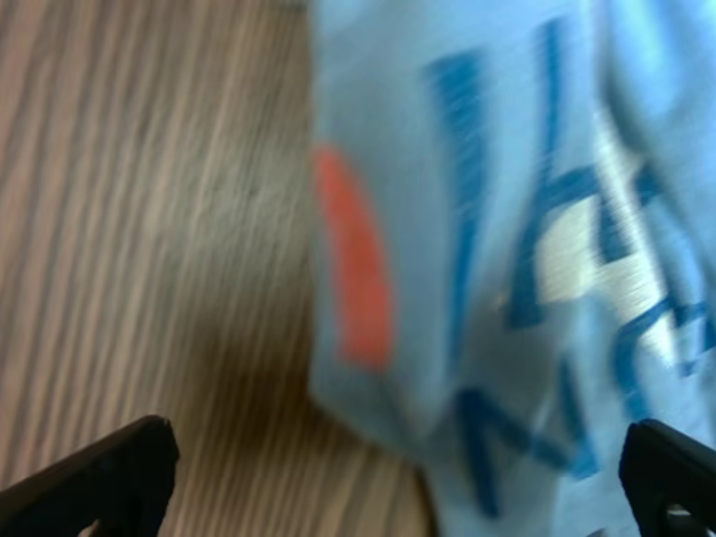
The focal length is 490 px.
Prompt: Tell me if the spot at pixel 284,264 is beyond 19 cm from the camera. Return a boolean.
Response: False

Prompt: Find the distance between the spot at pixel 102,112 and the camera. (in cm) Leave out the unit.
Response: 11.9

Prompt: Who's closer to the camera, the spot at pixel 654,243 or the spot at pixel 433,482?
Response: spot at pixel 654,243

Prompt: What is the distance between the camera and the spot at pixel 281,103? (in cm) Leave out the unit.
Response: 11.7

Prompt: At what distance from the camera does the spot at pixel 75,202 appear? (in cm) Leave out the unit.
Response: 12.3

Prompt: distance camera the spot at pixel 114,258
(in cm) Leave out the unit.
Response: 12.4

